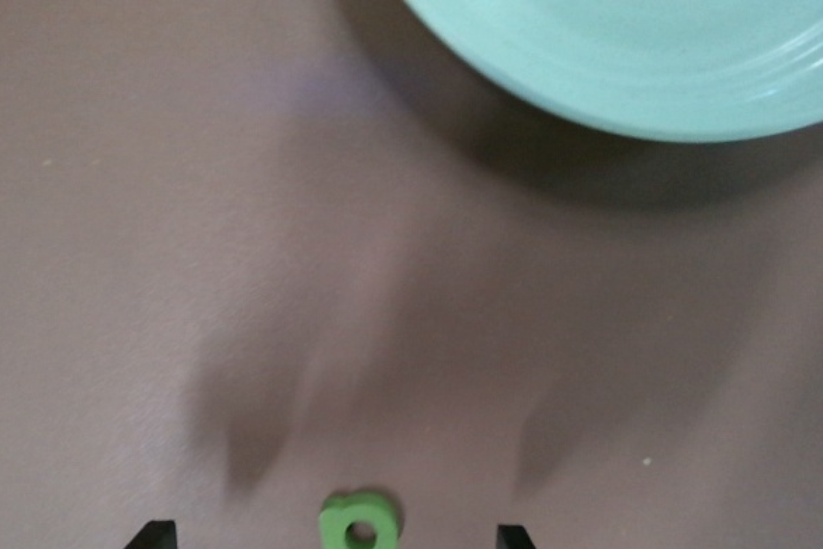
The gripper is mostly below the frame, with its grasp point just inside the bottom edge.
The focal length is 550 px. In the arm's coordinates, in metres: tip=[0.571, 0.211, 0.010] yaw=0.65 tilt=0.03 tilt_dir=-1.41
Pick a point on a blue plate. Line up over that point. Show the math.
Blue plate: pixel (687, 70)
Going straight down, the gripper lands at: (343, 522)
Gap right in the picture ≈ 0.099 m
Gap up in the picture ≈ 0.133 m
Picture right, in the arm's axes = (cos(yaw), sin(yaw)) = (cos(0.65), sin(0.65)) = (0.796, 0.605)
Picture up, in the arm's axes = (-sin(yaw), cos(yaw)) = (-0.605, 0.796)
Move = gap right × picture right + gap up × picture up = 0.099 × (0.796, 0.605) + 0.133 × (-0.605, 0.796) = (-0.002, 0.166) m
New position = tip + move = (0.571, 0.211) + (-0.002, 0.166) = (0.569, 0.377) m
Length of the move = √((-0.002)² + 0.166²) = 0.166 m
Lined up to begin with (within 0.02 m)? 0.166 ≥ 0.02, so no
